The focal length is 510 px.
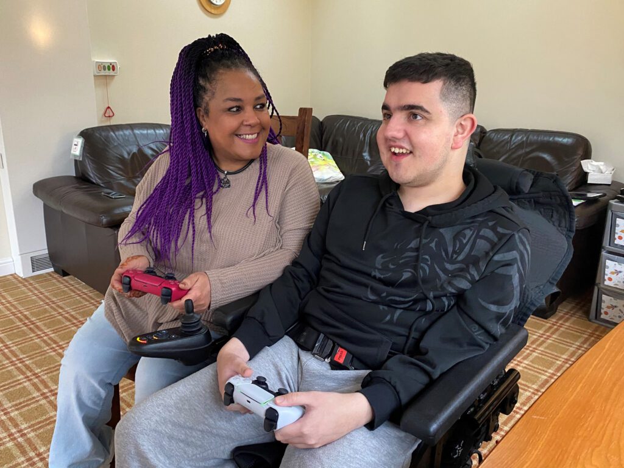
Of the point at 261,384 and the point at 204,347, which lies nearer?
the point at 261,384

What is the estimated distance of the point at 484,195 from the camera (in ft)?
3.85

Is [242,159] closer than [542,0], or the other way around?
[242,159]

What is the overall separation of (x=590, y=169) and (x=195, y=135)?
8.19 ft

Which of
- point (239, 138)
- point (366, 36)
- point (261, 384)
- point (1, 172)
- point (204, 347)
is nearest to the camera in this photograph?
point (261, 384)

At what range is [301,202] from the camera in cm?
149

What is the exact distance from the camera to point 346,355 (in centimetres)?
119

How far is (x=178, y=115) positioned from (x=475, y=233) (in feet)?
3.03

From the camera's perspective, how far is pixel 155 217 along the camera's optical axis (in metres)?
1.50

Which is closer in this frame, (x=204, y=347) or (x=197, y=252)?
(x=204, y=347)

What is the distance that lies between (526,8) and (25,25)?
10.1 feet

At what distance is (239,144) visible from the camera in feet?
4.77

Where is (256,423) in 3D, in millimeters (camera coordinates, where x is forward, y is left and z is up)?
(1150, 124, -428)

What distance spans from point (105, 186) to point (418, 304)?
256 centimetres

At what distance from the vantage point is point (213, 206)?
147 centimetres

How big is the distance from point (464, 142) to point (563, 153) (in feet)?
7.26

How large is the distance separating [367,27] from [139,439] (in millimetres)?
3926

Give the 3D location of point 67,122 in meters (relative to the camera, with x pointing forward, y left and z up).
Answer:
(3.20, 1.54, 0.70)

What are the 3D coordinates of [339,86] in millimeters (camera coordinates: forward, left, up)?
(4582, -249, 1321)

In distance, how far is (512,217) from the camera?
3.75 ft

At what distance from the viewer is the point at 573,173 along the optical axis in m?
3.04

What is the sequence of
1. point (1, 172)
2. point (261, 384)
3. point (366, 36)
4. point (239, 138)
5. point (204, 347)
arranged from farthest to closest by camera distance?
point (366, 36), point (1, 172), point (239, 138), point (204, 347), point (261, 384)

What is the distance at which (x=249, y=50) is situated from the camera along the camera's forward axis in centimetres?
428
